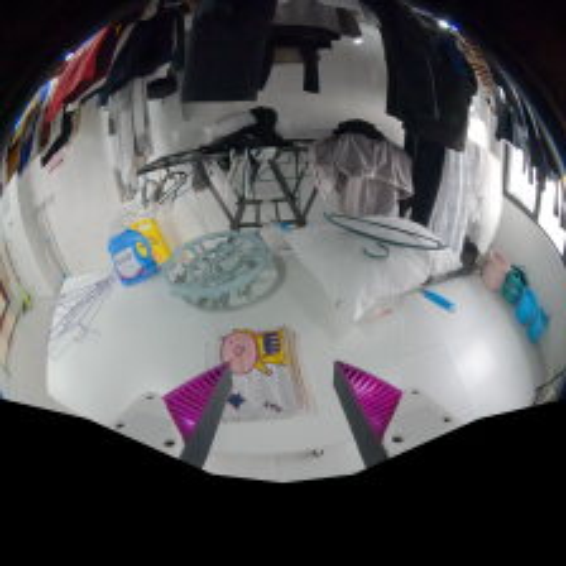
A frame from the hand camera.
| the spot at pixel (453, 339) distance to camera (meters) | 1.30 |
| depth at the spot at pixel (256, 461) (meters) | 0.82 |
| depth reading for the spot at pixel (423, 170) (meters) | 1.00 |
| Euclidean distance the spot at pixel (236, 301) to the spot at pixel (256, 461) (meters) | 0.87 |
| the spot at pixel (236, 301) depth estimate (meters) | 0.57 |
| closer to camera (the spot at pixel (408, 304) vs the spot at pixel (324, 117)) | spot at pixel (324, 117) |
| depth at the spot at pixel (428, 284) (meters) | 1.81 |
